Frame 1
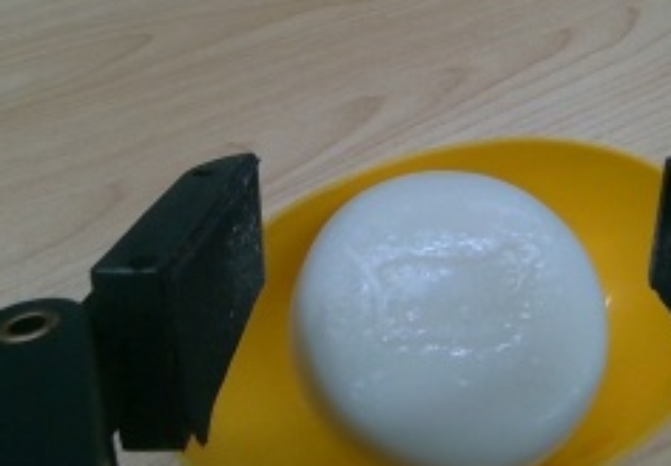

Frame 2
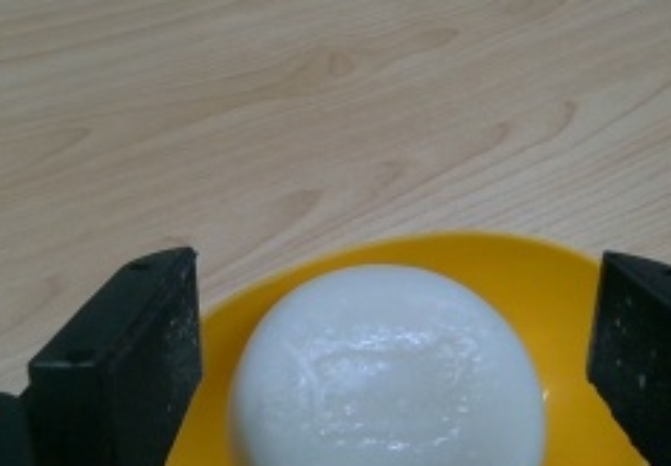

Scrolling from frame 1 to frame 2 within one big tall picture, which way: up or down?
up
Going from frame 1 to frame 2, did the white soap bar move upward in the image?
no
